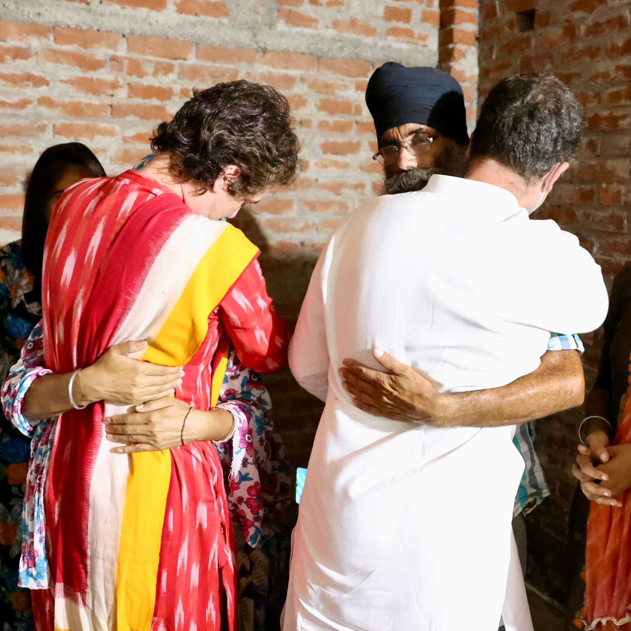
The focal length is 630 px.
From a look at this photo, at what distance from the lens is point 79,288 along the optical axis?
4.70ft

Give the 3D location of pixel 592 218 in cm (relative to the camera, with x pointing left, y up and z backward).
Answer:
(-103, 36, -236)

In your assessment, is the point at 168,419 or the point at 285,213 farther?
the point at 285,213

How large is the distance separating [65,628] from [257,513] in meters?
0.53

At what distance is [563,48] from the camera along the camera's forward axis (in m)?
2.42

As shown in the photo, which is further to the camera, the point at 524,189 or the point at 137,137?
the point at 137,137

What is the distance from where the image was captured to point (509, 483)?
1398 mm

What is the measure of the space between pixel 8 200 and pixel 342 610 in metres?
1.76

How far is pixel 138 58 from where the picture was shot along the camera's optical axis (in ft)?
7.61

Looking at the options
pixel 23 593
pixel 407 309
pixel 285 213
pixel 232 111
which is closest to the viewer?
pixel 407 309

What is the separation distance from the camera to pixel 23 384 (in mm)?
1533

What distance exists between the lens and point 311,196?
2.69 meters

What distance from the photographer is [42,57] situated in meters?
2.19

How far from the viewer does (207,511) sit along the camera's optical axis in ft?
5.09

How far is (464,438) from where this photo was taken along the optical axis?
4.43 feet

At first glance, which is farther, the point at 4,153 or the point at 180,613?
the point at 4,153

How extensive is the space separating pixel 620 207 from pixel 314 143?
121 cm

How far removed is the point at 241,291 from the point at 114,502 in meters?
0.56

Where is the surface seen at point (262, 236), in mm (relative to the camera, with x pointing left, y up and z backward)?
(219, 330, -2629)

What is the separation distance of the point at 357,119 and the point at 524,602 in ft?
6.41

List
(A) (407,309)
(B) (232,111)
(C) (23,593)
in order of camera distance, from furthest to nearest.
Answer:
(C) (23,593) > (B) (232,111) > (A) (407,309)

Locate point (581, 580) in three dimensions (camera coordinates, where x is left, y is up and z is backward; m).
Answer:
(-0.81, -0.81, -1.93)

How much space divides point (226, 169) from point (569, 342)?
34.8 inches
